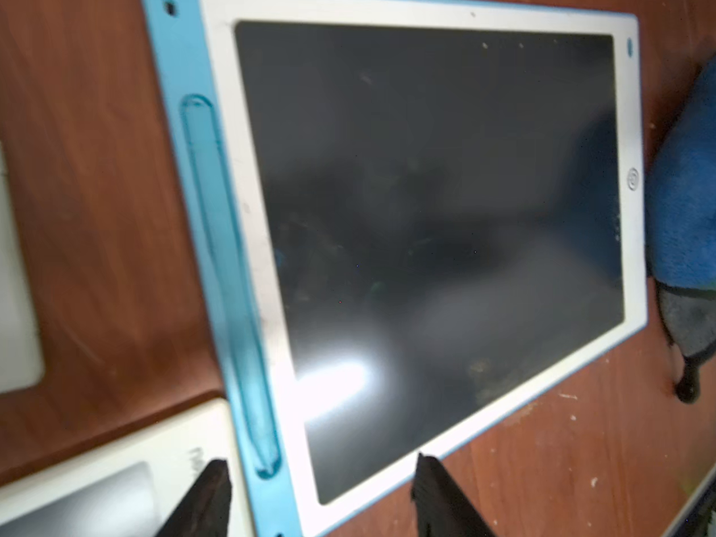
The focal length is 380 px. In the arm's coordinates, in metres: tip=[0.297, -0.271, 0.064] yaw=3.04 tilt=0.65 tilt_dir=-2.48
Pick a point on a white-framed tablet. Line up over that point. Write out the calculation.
White-framed tablet: pixel (67, 526)
Spot straight below the gripper: (263, 401)
Offset right in the picture ≈ -0.059 m
Offset up in the picture ≈ -0.023 m
Picture right, in the arm's axes = (cos(yaw), sin(yaw)) = (cos(3.04), sin(3.04)) = (-0.995, 0.101)
Picture up, in the arm's axes = (-sin(yaw), cos(yaw)) = (-0.101, -0.995)
Move = offset right × picture right + offset up × picture up = -0.059 × (-0.995, 0.101) + (-0.023) × (-0.101, -0.995) = (0.061, 0.017) m
Goal = tip + move = (0.297, -0.271) + (0.061, 0.017) = (0.358, -0.254) m
Length of the move = √(0.061² + 0.017²) = 0.063 m
Lined up to begin with (within 0.02 m)? 0.063 ≥ 0.02, so no
